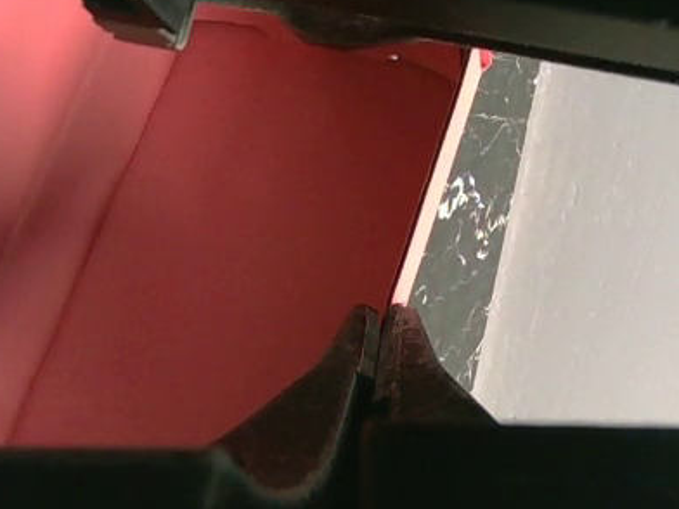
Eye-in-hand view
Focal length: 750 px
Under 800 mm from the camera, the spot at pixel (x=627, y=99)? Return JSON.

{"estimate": true}

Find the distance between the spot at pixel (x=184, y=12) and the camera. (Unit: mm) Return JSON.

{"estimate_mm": 89}

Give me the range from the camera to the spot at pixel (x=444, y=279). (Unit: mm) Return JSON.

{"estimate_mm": 484}

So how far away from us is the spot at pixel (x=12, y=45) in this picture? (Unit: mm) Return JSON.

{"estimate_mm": 142}

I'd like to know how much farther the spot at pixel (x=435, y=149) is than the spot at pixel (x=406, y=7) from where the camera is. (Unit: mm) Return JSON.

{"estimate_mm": 76}

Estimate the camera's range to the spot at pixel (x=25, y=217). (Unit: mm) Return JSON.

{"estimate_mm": 157}

